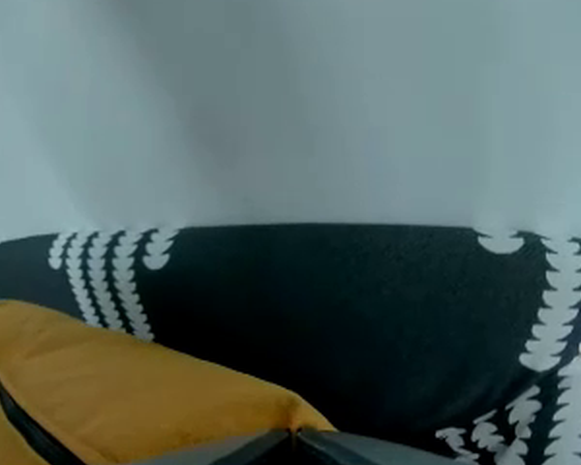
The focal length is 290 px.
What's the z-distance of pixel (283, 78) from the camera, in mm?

about 223 millimeters

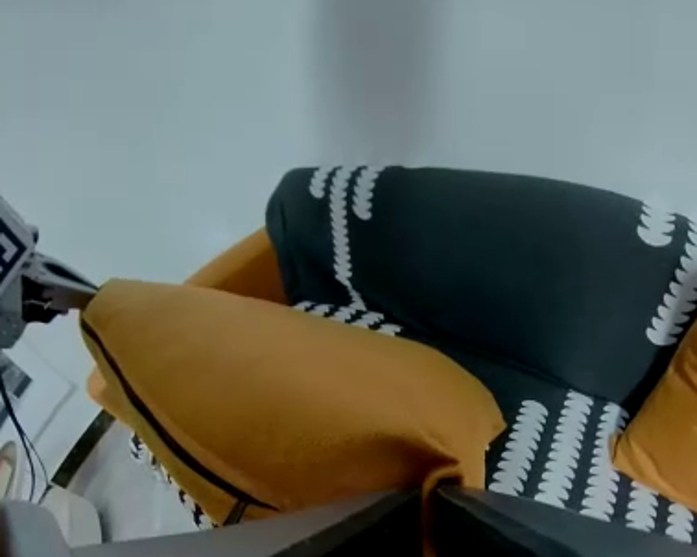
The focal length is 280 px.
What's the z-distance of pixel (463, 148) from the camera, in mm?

about 400 millimeters

